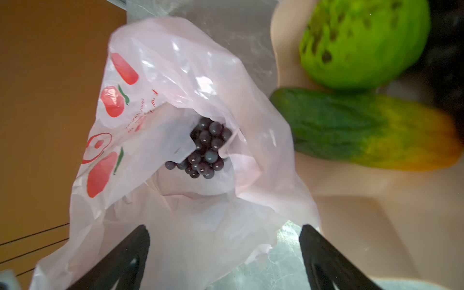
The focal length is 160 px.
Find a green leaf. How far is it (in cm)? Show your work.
Position in the image: (126, 98)
Opposite edges: (119, 84), (128, 103)
Size in the image = √((128 − 119)² + (103 − 84)²) = 21 px
True size ≈ 3.6 cm
Depth = focal length × true size / size in the image = 160 × 3.6 / 21 = 27.4 cm
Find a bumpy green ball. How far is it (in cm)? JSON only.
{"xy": [365, 38], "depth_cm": 8.7}
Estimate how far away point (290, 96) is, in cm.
11.9
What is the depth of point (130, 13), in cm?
46.1
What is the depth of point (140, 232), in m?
0.085
